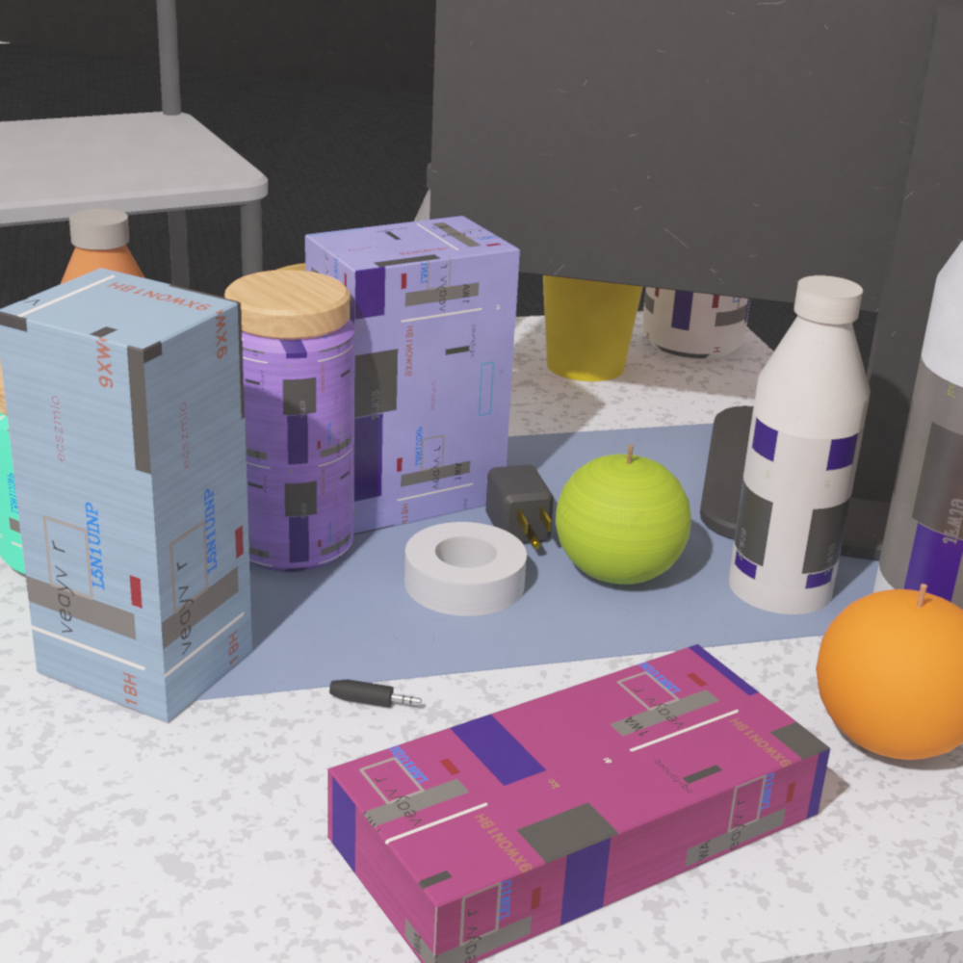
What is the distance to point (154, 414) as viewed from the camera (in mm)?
568

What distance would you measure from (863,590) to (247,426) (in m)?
0.331

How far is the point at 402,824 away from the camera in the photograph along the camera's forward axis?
1.738 ft

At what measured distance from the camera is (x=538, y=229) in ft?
2.714

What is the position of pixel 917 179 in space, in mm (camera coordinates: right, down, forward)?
(225, -156, 746)

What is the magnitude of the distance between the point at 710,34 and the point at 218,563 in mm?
381

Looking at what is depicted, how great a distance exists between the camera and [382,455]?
2.535 feet

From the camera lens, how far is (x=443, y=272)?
742mm

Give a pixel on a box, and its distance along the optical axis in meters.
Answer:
[569, 802], 0.545 meters

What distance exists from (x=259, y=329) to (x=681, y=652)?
24.8 cm

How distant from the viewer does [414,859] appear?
51.4 centimetres

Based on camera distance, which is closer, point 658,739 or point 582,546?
point 658,739

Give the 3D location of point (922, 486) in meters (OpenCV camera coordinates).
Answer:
(0.200, 0.002, 0.656)

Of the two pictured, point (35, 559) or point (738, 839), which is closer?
point (738, 839)

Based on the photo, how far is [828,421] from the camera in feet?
2.252

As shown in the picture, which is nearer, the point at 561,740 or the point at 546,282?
the point at 561,740

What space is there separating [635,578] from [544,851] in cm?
23.6

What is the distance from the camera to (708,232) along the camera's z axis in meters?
0.808
